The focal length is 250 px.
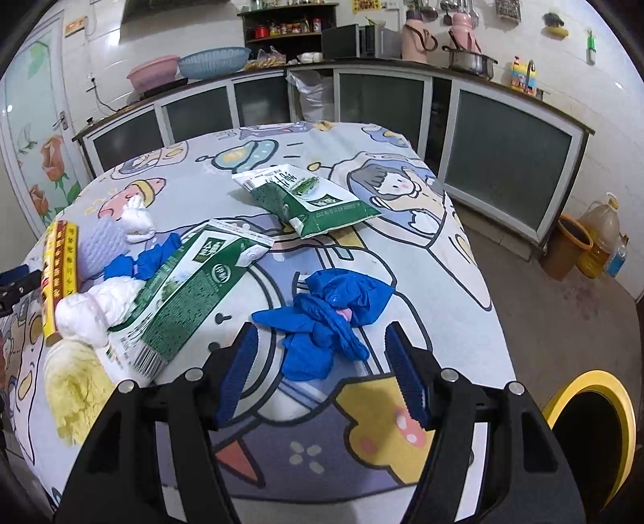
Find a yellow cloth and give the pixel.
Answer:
(76, 375)

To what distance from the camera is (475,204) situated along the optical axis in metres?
1.00

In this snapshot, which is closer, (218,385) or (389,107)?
(218,385)

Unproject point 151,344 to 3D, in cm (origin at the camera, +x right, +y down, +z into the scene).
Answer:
(-11.0, 5.3, 12.5)

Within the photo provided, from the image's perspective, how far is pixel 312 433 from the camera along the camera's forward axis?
11.4 cm

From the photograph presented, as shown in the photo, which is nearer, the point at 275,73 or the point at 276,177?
the point at 276,177

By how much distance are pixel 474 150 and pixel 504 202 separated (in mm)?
279

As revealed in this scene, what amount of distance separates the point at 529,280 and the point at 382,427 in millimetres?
1176

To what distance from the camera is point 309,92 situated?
4.334 ft

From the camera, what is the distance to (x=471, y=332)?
15.5cm

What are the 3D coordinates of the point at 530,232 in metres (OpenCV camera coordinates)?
(0.960, -0.135, 0.830)

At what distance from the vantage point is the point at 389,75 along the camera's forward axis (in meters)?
0.94

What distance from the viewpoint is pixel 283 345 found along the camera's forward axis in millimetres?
157

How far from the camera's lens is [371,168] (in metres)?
0.34

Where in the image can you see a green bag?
(310, 202)

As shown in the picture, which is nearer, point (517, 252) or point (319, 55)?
point (517, 252)

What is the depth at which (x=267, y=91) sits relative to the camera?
1379mm

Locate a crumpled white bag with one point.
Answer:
[96,306]

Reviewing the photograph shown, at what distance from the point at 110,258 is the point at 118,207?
0.664 ft

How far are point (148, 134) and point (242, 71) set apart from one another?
70.8 cm
